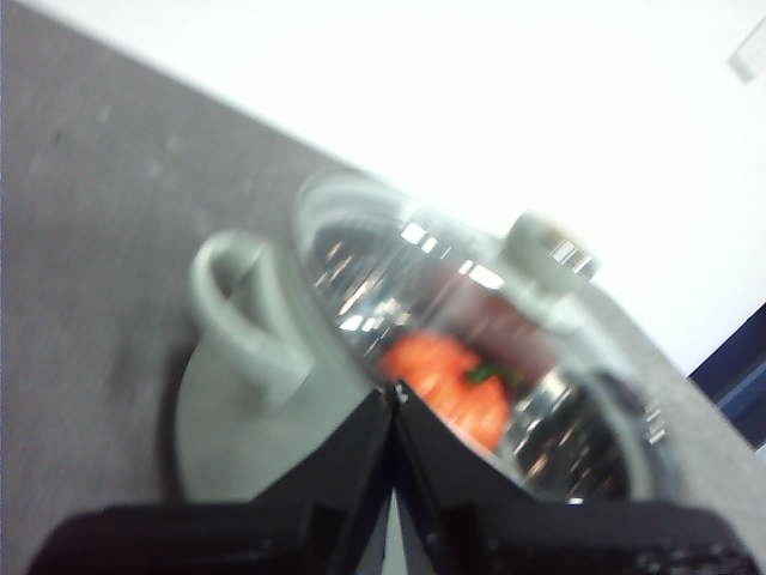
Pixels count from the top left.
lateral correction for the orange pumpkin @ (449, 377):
right
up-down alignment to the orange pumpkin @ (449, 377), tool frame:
0.075 m down
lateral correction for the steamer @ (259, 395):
left
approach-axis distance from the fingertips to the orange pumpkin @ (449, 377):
0.140 m
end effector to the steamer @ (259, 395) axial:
0.076 m
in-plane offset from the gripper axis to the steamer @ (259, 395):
0.054 m left, then 0.046 m down
